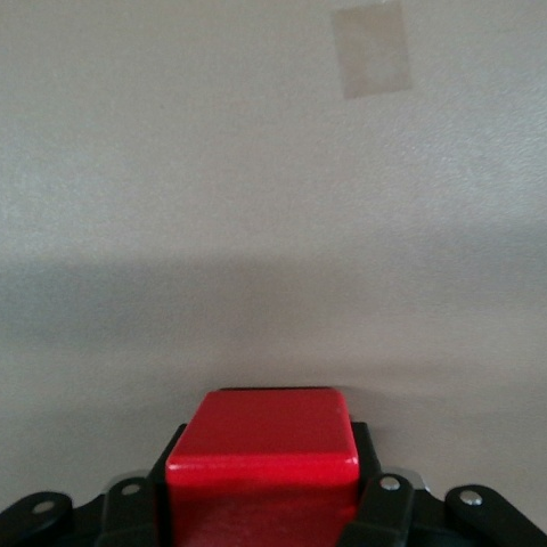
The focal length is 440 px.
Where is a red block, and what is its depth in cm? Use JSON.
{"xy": [264, 462], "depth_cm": 11.1}
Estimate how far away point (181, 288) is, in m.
0.153
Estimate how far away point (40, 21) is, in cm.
14.4
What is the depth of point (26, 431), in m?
0.159
